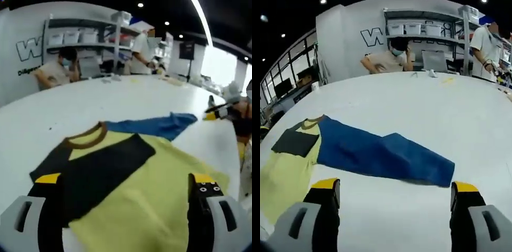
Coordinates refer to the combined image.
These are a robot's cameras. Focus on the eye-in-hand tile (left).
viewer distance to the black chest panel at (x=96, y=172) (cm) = 21.5
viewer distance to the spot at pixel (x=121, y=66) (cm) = 238.7
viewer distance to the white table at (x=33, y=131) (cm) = 29.5
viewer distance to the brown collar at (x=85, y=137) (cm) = 29.8
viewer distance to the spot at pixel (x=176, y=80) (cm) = 137.5
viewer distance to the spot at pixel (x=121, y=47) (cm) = 208.6
